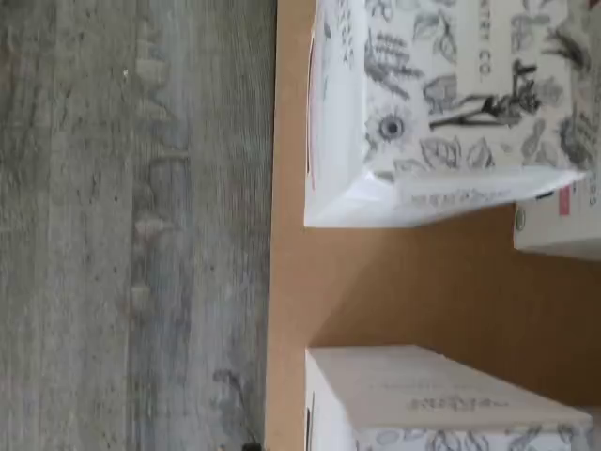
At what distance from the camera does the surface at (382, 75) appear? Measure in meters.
Maybe 0.152 meters.

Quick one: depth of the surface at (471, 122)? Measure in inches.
It's about 5.9 inches away.

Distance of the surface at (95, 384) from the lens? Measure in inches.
Somewhere near 14.9 inches.

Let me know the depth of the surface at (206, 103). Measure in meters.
Its depth is about 0.401 meters.

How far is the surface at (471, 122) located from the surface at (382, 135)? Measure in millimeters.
That's roughly 23 millimeters.

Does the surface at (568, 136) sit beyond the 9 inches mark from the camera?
no

